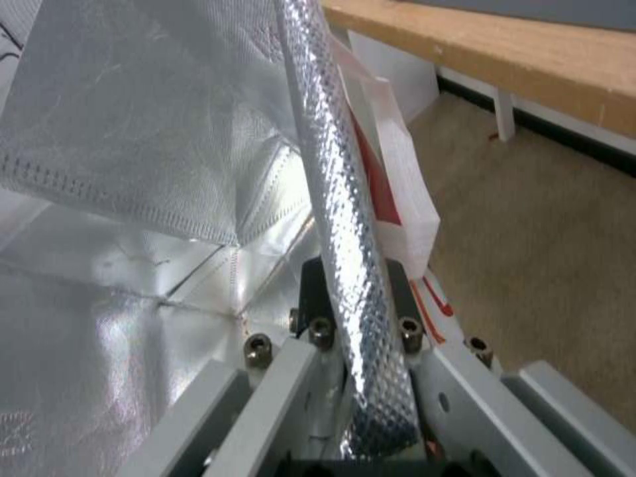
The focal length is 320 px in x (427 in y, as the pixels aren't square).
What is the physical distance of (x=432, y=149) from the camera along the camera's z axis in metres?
1.35

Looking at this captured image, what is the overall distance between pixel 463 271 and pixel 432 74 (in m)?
0.82

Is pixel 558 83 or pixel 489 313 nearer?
pixel 558 83

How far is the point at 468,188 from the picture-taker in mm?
1146

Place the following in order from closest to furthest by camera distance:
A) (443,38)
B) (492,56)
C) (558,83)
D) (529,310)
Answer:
1. (558,83)
2. (492,56)
3. (443,38)
4. (529,310)

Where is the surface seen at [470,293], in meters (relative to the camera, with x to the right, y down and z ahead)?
(0.445, 0.113, 0.938)

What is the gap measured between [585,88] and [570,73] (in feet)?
0.04

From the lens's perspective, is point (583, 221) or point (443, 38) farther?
point (583, 221)

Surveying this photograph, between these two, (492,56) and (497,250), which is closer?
(492,56)

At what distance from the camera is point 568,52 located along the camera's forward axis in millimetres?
196

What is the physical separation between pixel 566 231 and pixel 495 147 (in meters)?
0.38

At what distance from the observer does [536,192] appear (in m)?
1.00

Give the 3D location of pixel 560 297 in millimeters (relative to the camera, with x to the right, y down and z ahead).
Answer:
(617, 105, 811)

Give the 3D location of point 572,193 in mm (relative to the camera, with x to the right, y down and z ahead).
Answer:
(751, -109, 942)

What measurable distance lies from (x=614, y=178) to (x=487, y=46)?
38.28 inches

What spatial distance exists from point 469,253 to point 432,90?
758 millimetres

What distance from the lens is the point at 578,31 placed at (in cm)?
20.3

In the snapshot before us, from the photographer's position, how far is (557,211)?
0.94 m

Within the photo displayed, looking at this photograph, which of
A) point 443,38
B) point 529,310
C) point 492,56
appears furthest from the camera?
point 529,310

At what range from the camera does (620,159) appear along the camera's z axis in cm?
89.7

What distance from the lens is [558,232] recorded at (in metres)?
0.90

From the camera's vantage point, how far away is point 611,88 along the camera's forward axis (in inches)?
6.49

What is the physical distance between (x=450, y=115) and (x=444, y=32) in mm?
1230
